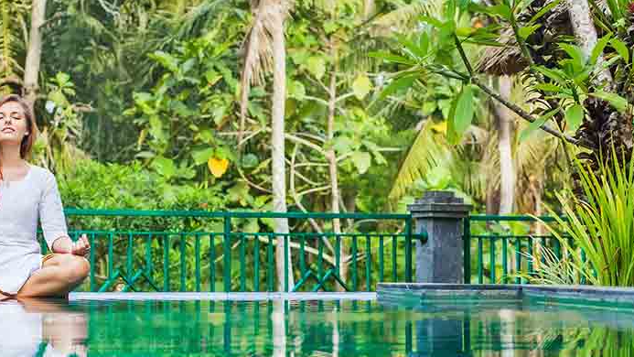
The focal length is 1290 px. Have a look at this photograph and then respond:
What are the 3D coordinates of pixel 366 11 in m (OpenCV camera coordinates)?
(0.87, -2.95, 22.82)

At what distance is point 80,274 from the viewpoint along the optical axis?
6694mm

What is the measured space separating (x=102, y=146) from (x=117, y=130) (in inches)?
17.1

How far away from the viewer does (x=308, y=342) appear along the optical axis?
4857 millimetres

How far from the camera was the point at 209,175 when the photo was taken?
21278 mm

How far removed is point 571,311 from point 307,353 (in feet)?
11.1

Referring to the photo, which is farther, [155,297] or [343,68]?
[343,68]

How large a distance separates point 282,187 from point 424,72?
36.8 feet

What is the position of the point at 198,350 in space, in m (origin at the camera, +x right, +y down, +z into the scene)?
(-0.41, 0.60, 4.52)

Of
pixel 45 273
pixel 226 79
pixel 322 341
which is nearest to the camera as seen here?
pixel 322 341

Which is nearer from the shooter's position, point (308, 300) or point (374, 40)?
point (308, 300)

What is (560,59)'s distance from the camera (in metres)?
9.38

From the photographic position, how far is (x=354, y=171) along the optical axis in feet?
75.0

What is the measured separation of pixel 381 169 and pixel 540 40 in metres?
15.0

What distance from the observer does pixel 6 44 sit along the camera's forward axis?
2112 cm

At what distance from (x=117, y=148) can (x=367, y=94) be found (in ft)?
15.2

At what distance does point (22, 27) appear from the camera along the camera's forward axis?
2190 cm

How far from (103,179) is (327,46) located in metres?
5.08

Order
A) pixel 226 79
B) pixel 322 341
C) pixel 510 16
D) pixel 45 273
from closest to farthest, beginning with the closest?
pixel 322 341 < pixel 45 273 < pixel 510 16 < pixel 226 79

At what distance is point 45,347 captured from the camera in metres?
4.24

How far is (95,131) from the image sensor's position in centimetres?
2303

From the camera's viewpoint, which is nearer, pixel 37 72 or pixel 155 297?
pixel 155 297

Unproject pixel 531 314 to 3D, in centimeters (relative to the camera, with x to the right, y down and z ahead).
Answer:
(116, 73, 705)
